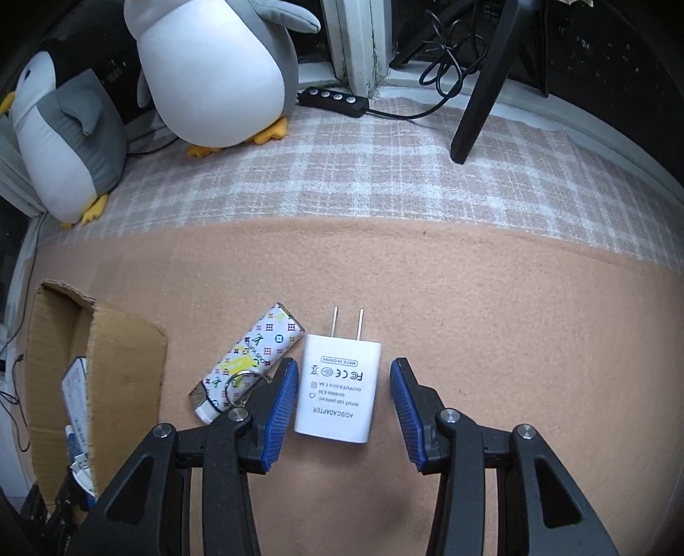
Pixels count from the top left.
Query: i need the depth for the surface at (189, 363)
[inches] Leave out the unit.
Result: 5.7
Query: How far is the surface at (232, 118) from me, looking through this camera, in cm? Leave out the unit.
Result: 15.6
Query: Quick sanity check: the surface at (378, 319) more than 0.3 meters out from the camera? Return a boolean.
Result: False
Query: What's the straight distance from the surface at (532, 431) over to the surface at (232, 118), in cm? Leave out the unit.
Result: 25.1
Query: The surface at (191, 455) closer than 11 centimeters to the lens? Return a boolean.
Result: True
